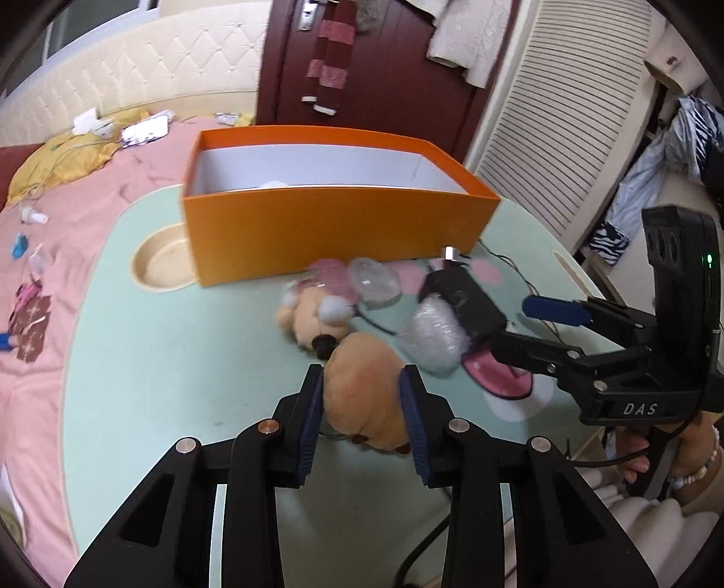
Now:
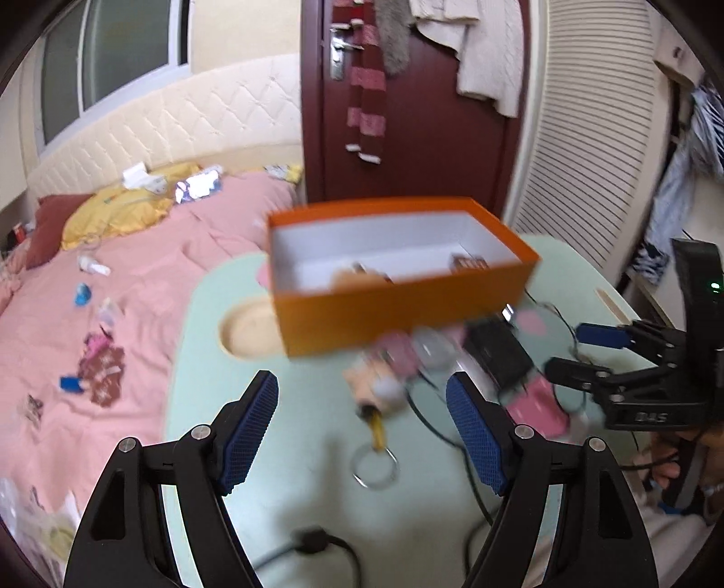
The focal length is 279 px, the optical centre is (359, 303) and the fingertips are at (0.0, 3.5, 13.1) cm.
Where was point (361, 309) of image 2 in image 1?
[289, 224]
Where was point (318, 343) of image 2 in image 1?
[239, 268]
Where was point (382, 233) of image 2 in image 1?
[324, 161]
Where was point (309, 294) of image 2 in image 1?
[223, 193]
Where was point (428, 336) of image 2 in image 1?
[368, 268]
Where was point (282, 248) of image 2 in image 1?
[211, 170]
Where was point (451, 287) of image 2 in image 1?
[395, 211]
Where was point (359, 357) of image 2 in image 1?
[286, 286]
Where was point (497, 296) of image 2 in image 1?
[449, 233]
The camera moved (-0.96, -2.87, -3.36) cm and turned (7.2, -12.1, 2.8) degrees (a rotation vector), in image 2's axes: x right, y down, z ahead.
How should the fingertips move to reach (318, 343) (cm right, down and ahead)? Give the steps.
In image 1: (239, 268)
Lens distortion: too large to triangulate
Estimated depth ≈ 20.5 cm
Right of the camera = (x - centre x) * depth / focal length = (318 - 359) * 20.5 / 279 = -3.0 cm
Down from the camera = (y - centre y) * depth / focal length = (343 - 303) * 20.5 / 279 = 2.9 cm
From the fingertips = (right, down, depth) - fingertips = (-3.0, 2.9, 20.5) - (0.0, 3.5, 13.1) = (-3.0, -0.6, 7.4) cm
Between the fingers? no
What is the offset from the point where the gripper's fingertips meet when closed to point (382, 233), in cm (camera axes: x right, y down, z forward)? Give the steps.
In image 1: (324, 161)
Lens distortion: too large to triangulate
Estimated depth ≈ 30.5 cm
Right of the camera ≈ 2.6 cm
Down from the camera ≈ -7.9 cm
From the fingertips = (right, down, depth) - fingertips = (2.6, -7.9, 30.5) - (0.0, 3.5, 13.1) = (2.6, -11.4, 17.4) cm
Between the fingers? no
